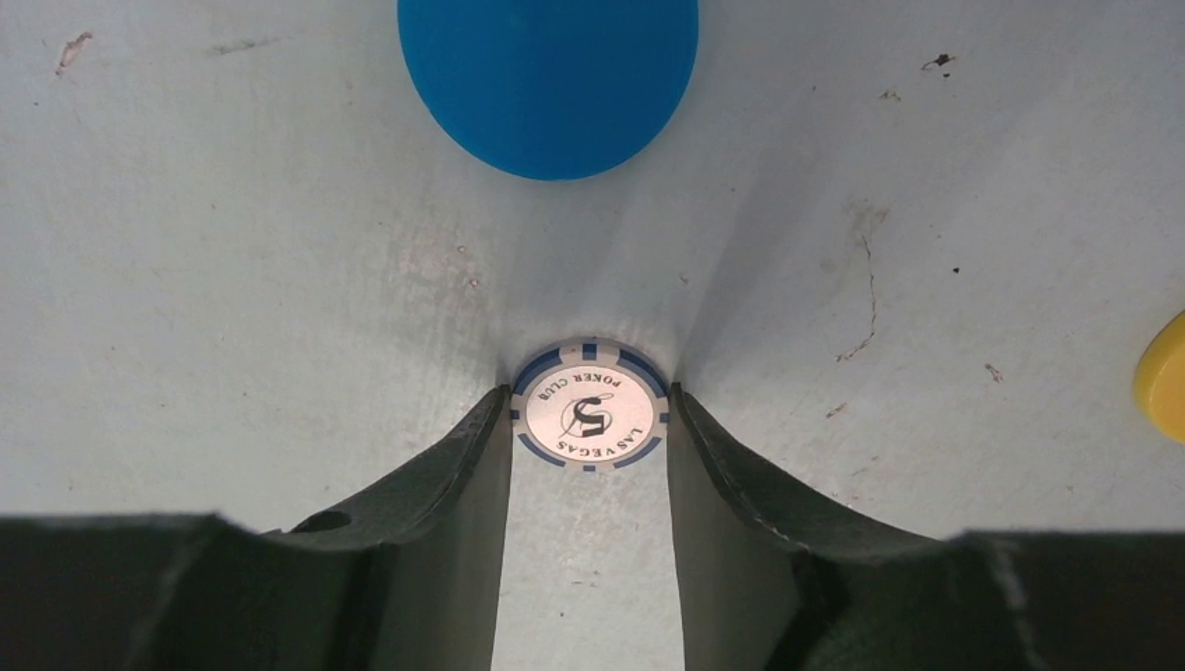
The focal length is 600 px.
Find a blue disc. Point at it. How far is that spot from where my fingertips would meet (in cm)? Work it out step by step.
Where the fingertips would meet: at (591, 404), depth ≈ 14.9 cm
Blue disc: at (548, 77), depth ≈ 10.5 cm
Ahead = object depth - fingertip depth = 10.5 - 14.9 = -4.4 cm
Right of the fingertips ≈ -0.7 cm
Down from the fingertips ≈ -6.2 cm
Total distance = √(ahead² + right² + down²) = √((-4.4)² + (-0.7)² + (-6.2)²) = 7.6 cm
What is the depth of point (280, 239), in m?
0.128
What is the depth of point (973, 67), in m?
0.105
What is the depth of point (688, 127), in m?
0.113
